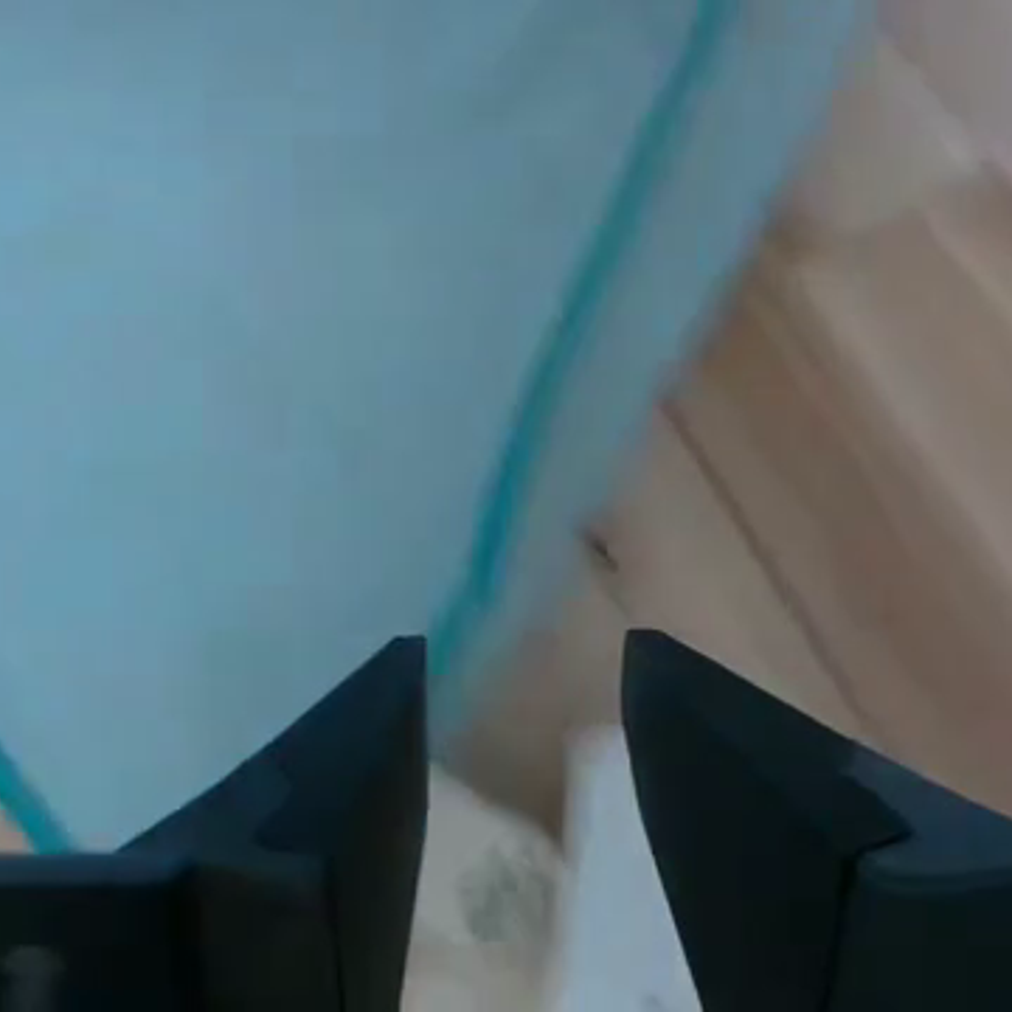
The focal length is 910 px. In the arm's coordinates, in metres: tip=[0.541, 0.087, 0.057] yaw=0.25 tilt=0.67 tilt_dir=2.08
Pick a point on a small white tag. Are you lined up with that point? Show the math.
Small white tag: pixel (597, 841)
Going straight down, the gripper lands at: (557, 712)
Offset right in the image ~ 0.006 m
Offset up in the image ~ -0.021 m
Image right, in the arm's axes = (cos(yaw), sin(yaw)) = (cos(0.25), sin(0.25)) = (0.969, 0.247)
Image up, in the arm's axes = (-sin(yaw), cos(yaw)) = (-0.247, 0.969)
Move = offset right * image right + offset up * image up = 0.006 * (0.969, 0.247) + (-0.021) * (-0.247, 0.969) = (0.011, -0.019) m
New position = tip + move = (0.541, 0.087) + (0.011, -0.019) = (0.552, 0.068) m
Distance to move = sqrt(0.011**2 + (-0.019)**2) = 0.022 m
Lined up (within 0.02 m)? 0.022 >= 0.02, so no
